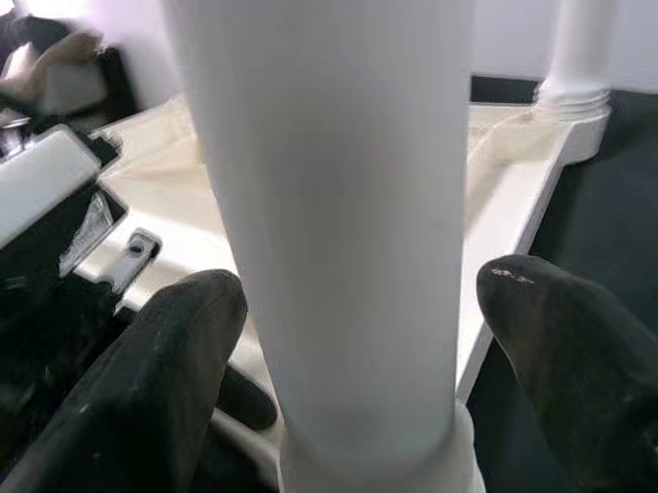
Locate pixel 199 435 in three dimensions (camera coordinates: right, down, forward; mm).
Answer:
(-23, 34, 72)

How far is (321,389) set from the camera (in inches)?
2.91

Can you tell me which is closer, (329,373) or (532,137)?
(329,373)

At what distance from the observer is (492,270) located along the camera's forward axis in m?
0.09

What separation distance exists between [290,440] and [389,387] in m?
0.03

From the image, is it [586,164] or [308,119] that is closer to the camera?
[308,119]

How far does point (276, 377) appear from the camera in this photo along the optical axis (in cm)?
8.0

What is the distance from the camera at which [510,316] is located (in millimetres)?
85

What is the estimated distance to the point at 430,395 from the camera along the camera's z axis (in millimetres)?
76

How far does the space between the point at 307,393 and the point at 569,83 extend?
1.303ft

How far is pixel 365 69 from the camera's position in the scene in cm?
4.7

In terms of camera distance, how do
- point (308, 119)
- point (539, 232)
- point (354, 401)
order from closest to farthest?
point (308, 119)
point (354, 401)
point (539, 232)

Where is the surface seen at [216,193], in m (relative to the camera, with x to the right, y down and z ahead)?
(-0.018, -0.007, 0.065)

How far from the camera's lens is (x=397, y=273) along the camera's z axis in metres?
0.06

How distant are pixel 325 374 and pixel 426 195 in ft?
0.11

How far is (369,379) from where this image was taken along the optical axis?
6.9 centimetres

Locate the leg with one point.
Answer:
(339, 204)
